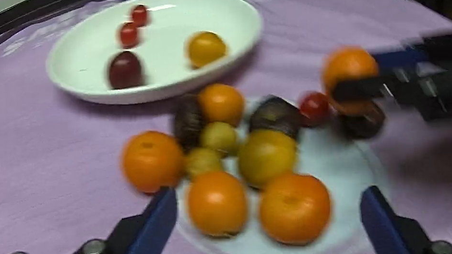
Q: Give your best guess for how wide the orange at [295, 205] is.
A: 4.0 centimeters
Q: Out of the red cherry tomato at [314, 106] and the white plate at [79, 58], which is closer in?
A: the red cherry tomato
